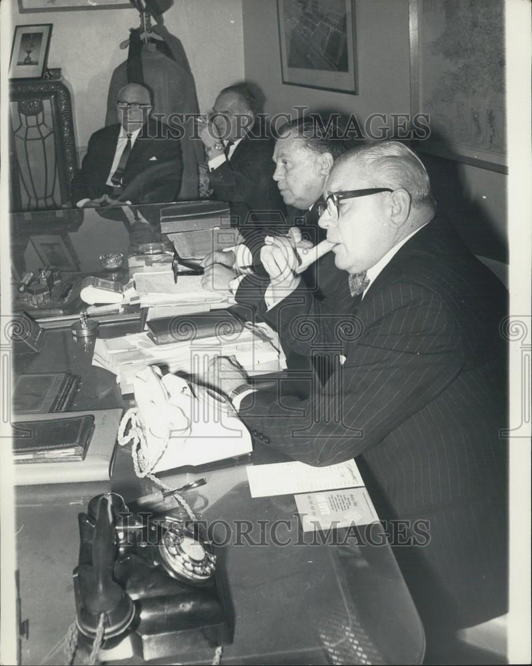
the rotary telephone at (147, 585) depth:
4 ft.
